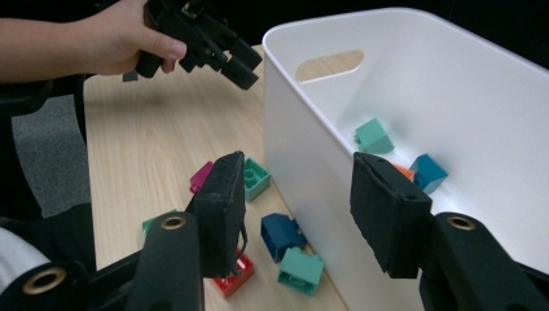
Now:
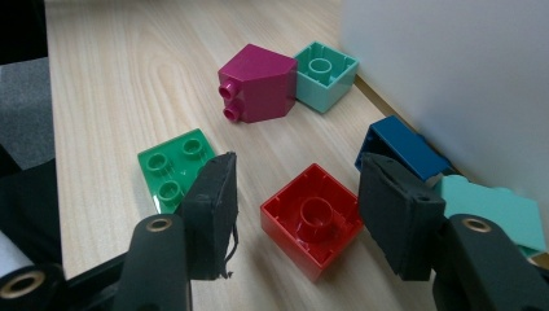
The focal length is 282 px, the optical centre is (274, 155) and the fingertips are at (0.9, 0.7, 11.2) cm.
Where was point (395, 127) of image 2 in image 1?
[275, 220]
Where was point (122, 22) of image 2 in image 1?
[135, 123]
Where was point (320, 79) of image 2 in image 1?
[246, 184]
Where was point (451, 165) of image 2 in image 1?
[305, 240]
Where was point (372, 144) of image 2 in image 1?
[262, 230]
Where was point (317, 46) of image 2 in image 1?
[250, 161]
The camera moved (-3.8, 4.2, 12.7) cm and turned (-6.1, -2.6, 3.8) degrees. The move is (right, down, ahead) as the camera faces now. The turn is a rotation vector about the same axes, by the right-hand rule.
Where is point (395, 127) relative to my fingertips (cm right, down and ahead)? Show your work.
In image 1: (275, 220)
Lens distortion: small
With the camera's turn undone = (275, 220) rotated by (6.1, 2.6, -3.8) degrees = (291, 188)
Disparity in x = 291 − 395 = -104 px
Pixels from centre = 291 − 274 = 17 px
Depth = (focal length × move right − pixels from centre × move ahead) / disparity = (282 × (-3.8) − 17 × 12.7) / (-104) = (-1071.6 − 215.9) / (-104) = -1287.5 / (-104) = 12.4 cm
Right of the camera = (x − centre x) × depth / focal length = (395 − 274) × 12.4 / 282 = 5.3 cm
Down from the camera = (y − centre y) × depth / focal length = (127 − 155) × 12.4 / 282 = -1.2 cm
From the fingertips = (right, down, depth) − fingertips = (5.3, -1.2, 12.4) − (0.9, 0.7, 11.2) = (4.4, -1.9, 1.2) cm
If I closed now, would that point be between the fingertips? no
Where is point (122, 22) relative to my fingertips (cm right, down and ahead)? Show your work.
In image 1: (135, 123)
Lens distortion: small
With the camera's turn undone = (135, 123) rotated by (6.1, 2.6, -3.8) degrees = (146, 102)
Disparity in y = 102 − 22 = 80 px
Pixels from centre = 102 − 155 = -53 px
Depth = (focal length × move down − pixels from centre × move ahead) / disparity = (282 × 4.2 − (-53) × 12.7) / 80 = (1184.4 − (-673.1)) / 80 = 1857.5 / 80 = 23.2 cm
Right of the camera = (x − centre x) × depth / focal length = (122 − 274) × 23.2 / 282 = -12.5 cm
Down from the camera = (y − centre y) × depth / focal length = (22 − 155) × 23.2 / 282 = -10.9 cm
From the fingertips = (right, down, depth) − fingertips = (-12.5, -10.9, 23.2) − (0.9, 0.7, 11.2) = (-13.4, -11.6, 12.0) cm
If I closed now, would that point be between the fingertips? no
